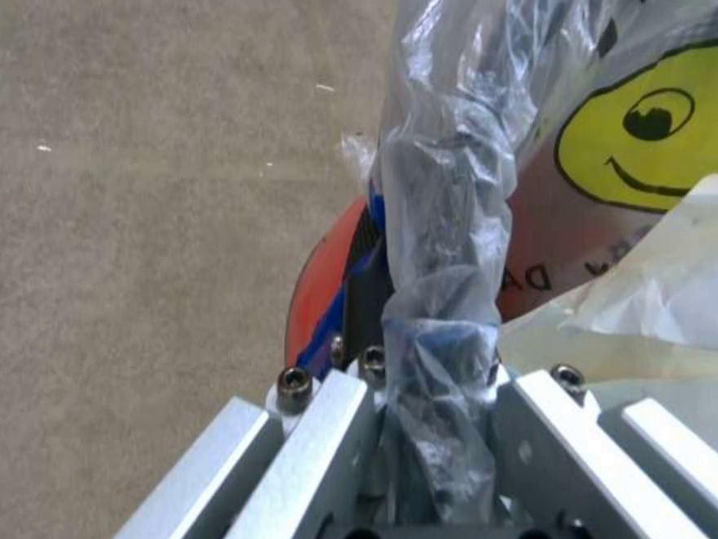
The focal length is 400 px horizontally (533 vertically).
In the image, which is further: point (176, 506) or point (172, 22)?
point (172, 22)

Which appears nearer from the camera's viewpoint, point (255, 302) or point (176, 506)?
point (176, 506)

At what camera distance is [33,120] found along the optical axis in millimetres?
557

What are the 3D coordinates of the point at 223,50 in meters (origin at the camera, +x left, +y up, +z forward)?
(0.259, 0.315, 0.760)

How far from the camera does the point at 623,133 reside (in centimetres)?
17.7

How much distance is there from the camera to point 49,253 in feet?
1.608

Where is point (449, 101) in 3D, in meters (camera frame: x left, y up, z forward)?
(-0.024, 0.033, 0.105)

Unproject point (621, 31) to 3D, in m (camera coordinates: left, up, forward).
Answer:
(-0.098, 0.067, 0.146)

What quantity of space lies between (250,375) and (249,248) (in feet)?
0.496

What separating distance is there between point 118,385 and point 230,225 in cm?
22.2

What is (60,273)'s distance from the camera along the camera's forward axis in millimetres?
486

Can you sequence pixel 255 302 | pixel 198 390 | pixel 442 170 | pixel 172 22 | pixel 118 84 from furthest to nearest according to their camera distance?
pixel 172 22, pixel 118 84, pixel 255 302, pixel 198 390, pixel 442 170

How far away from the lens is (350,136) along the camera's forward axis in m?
0.782

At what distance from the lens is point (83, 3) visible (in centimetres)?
68.0

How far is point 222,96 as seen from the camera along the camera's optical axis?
0.706 m

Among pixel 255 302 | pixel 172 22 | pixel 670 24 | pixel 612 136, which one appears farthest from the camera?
pixel 172 22

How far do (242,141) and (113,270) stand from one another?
0.858ft

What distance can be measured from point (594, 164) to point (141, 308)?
1.645 feet

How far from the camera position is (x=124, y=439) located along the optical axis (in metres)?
0.436

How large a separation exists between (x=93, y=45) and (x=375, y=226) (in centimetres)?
72.3

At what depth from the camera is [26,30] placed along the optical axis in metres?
0.616

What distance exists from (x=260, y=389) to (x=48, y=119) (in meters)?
0.421

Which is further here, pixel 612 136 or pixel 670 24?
pixel 612 136
